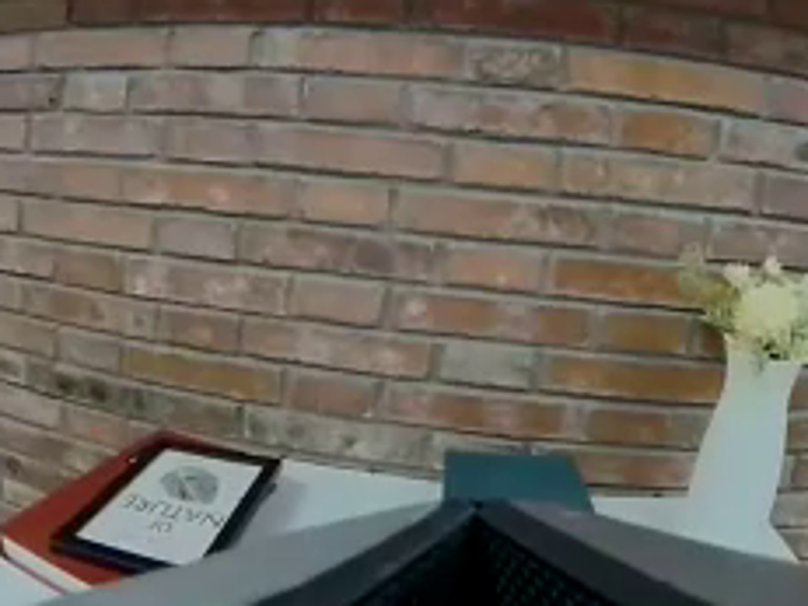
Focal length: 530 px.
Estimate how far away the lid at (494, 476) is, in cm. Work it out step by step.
Physical size ≈ 14.5 cm
Endpoints: (446, 473), (583, 482)
Size in pixels = sqrt((583 - 446)^2 + (482 - 473)^2) = 137 px
Depth = focal length * physical size / size in pixels = 530 * 14.5 / 137 = 56.1 cm
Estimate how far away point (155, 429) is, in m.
0.66
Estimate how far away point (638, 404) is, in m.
0.61
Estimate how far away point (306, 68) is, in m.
0.59
